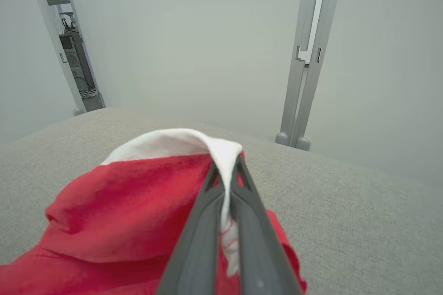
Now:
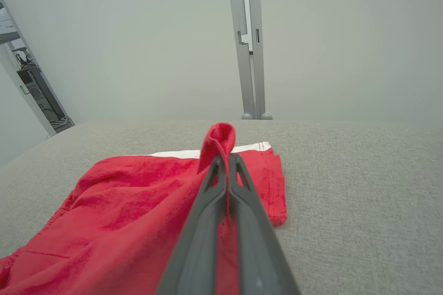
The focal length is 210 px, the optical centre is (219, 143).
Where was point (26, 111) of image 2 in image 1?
[60, 79]
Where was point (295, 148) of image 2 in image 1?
[356, 207]
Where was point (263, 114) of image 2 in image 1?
[301, 138]
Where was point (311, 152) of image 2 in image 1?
[376, 218]
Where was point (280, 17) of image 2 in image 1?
[350, 40]
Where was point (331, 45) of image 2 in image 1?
[400, 84]
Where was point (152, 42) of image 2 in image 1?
[202, 37]
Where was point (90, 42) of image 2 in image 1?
[138, 23]
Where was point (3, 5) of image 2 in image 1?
out of view
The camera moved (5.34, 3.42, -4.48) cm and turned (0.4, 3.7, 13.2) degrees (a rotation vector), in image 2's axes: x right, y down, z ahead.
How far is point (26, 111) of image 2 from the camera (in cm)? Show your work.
Same point in image 1: (60, 79)
Lens distortion: too large to triangulate
Estimated depth ≈ 80.1 cm
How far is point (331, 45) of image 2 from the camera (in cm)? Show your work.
Same point in image 1: (400, 84)
Lens distortion: too large to triangulate
Estimated depth ≈ 54.5 cm
